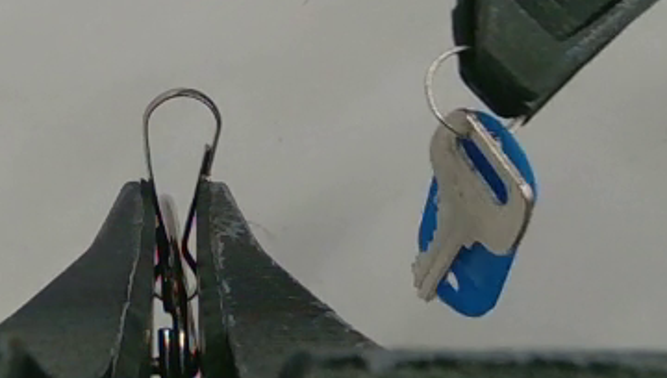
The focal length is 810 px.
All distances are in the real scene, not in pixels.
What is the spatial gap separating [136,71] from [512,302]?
291 mm

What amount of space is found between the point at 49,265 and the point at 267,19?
26.6 centimetres

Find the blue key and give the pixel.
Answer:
(467, 282)

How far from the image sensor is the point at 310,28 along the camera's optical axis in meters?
0.596

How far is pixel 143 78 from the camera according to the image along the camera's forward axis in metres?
0.545

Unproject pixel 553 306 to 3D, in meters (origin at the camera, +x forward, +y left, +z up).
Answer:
(0.432, -0.106, -0.057)

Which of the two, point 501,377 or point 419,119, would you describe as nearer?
point 501,377

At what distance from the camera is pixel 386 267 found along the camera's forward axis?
44.2 cm

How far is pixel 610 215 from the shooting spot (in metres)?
0.479

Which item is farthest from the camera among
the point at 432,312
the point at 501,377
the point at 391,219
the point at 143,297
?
the point at 391,219

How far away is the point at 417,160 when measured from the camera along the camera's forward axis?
1.646 feet

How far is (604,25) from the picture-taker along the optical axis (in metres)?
0.152

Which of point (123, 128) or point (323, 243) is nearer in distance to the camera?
point (323, 243)

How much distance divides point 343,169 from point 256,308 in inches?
16.00

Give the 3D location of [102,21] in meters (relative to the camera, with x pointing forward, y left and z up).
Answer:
(0.593, 0.177, 0.128)

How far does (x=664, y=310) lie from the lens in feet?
1.424

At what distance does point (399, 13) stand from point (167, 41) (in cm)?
17.5

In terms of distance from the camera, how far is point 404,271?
44.0 centimetres
